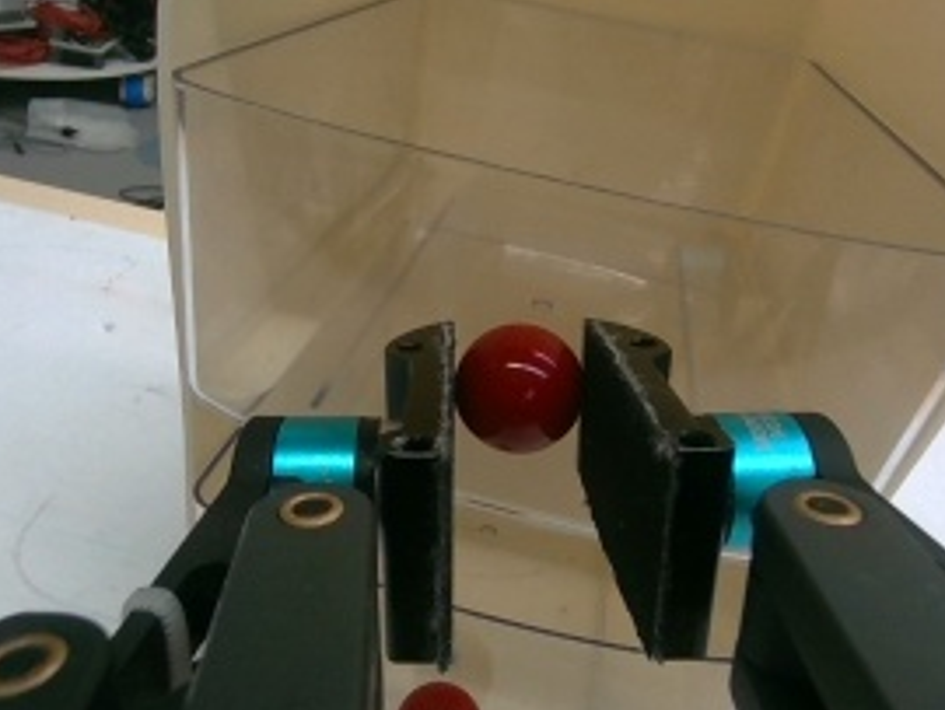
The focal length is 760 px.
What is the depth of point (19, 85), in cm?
244.5
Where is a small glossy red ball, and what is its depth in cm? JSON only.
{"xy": [519, 368], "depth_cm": 9.9}
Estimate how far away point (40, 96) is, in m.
2.382
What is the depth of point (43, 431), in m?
0.278
